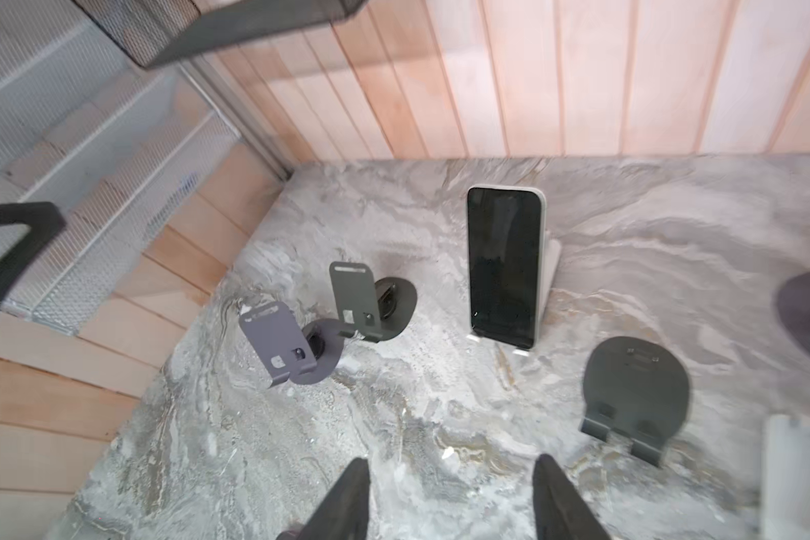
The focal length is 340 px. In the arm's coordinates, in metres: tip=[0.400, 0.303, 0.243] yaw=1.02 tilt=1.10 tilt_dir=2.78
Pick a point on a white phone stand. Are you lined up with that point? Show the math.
White phone stand: pixel (553, 267)
Where the gripper would land if lowered vertically: (547, 510)
Gap right in the picture ≈ 0.042 m
Gap up in the picture ≈ 0.211 m
Picture right, in the arm's axes = (cos(yaw), sin(yaw)) = (cos(1.02), sin(1.02)) = (0.523, 0.852)
Picture up, in the arm's axes = (-sin(yaw), cos(yaw)) = (-0.852, 0.523)
Move = gap right × picture right + gap up × picture up = 0.042 × (0.523, 0.852) + 0.211 × (-0.852, 0.523) = (-0.158, 0.146) m
Goal = tip + move = (0.400, 0.303) + (-0.158, 0.146) = (0.242, 0.449) m
Distance to move = √((-0.158)² + 0.146²) = 0.215 m
Lined up (within 0.02 m)? 0.215 ≥ 0.02, so no
